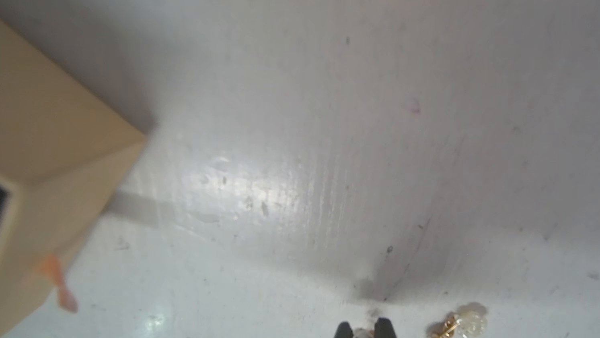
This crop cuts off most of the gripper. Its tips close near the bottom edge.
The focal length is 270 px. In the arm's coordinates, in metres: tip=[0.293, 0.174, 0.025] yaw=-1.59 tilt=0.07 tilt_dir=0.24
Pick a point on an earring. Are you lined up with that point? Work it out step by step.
Earring: pixel (465, 323)
Going straight down, the gripper lands at: (350, 306)
Offset right in the picture ≈ 0.046 m
Offset up in the picture ≈ -0.007 m
Picture right, in the arm's axes = (cos(yaw), sin(yaw)) = (cos(-1.59), sin(-1.59)) = (-0.019, -1.000)
Picture up, in the arm's axes = (-sin(yaw), cos(yaw)) = (1.000, -0.019)
Move = offset right × picture right + offset up × picture up = 0.046 × (-0.019, -1.000) + (-0.007) × (1.000, -0.019) = (-0.008, -0.046) m
Goal = tip + move = (0.293, 0.174) + (-0.008, -0.046) = (0.285, 0.128) m
Distance to move = √((-0.008)² + (-0.046)²) = 0.047 m
Lined up (within 0.02 m)? 0.047 ≥ 0.02, so no
